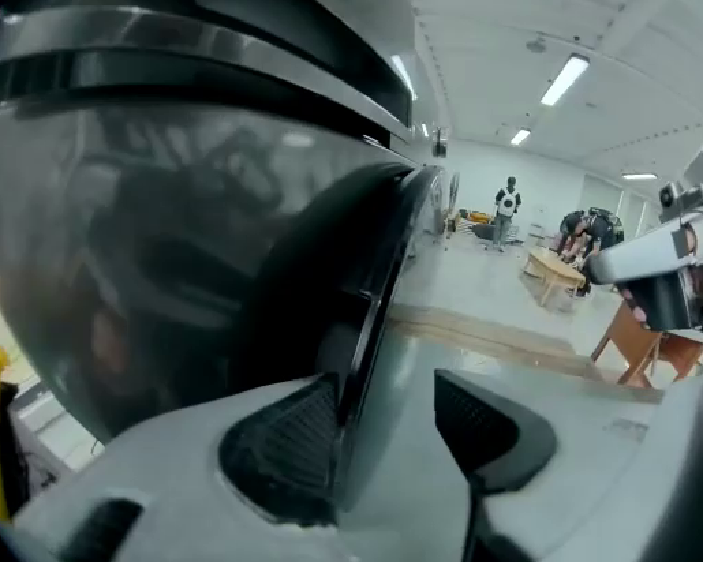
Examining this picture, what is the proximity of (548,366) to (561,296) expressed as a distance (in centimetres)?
205.4

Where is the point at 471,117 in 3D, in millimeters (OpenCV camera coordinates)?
(2464, -3544, 3233)

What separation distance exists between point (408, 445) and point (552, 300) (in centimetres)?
263.2

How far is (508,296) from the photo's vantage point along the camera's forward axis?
6.244 ft

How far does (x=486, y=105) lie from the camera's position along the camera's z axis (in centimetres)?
254.1

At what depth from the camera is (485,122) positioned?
125.83 inches

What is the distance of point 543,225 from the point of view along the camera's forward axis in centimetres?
374.1

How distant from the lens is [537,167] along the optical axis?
3.417 metres

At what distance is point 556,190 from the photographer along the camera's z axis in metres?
3.312

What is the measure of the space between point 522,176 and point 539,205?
857mm

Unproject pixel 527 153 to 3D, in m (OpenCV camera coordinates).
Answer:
(4.224, -3.188, 3.449)

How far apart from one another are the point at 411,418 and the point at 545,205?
591.1cm

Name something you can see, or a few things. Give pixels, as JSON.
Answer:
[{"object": "door", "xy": [374, 285]}]

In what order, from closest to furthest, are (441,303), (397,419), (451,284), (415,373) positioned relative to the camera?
(397,419) < (415,373) < (441,303) < (451,284)

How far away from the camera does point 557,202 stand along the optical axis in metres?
3.379

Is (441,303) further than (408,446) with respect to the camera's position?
Yes

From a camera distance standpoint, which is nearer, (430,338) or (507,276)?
(430,338)

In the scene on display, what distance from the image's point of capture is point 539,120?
7.296ft
